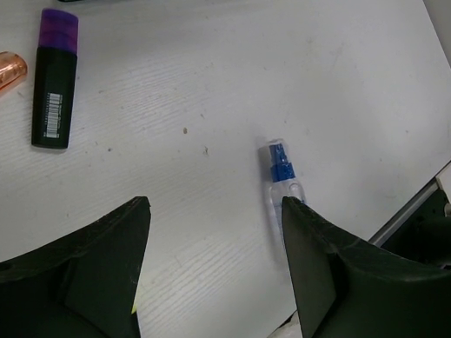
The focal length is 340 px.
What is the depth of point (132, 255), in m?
0.122
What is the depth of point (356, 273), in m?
0.063
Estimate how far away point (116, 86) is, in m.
0.284
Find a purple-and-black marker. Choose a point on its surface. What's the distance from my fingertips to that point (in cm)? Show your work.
Where the fingertips would meet: pixel (213, 203), depth ≈ 14.9 cm
Purple-and-black marker: pixel (56, 50), depth ≈ 24.9 cm
Ahead = object depth − fingertip depth = 24.9 − 14.9 = 10.0 cm
Right of the fingertips ≈ -11.9 cm
Down from the fingertips ≈ -10.2 cm
Distance = √(ahead² + right² + down²) = √(10.0² + (-11.9)² + (-10.2)²) = 18.6 cm
